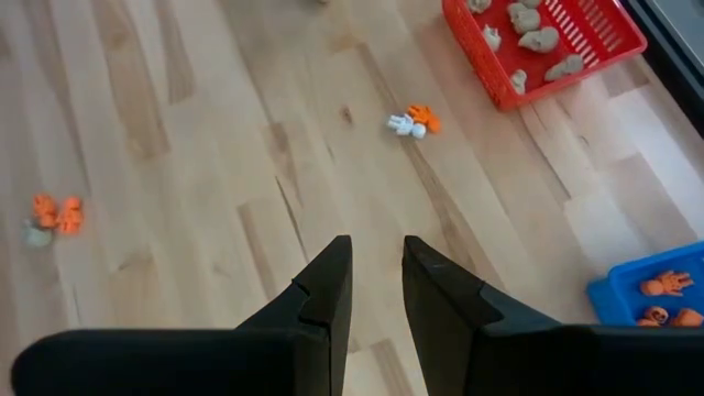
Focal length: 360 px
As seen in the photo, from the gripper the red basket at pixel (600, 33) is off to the right.
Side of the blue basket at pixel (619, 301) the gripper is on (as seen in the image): left
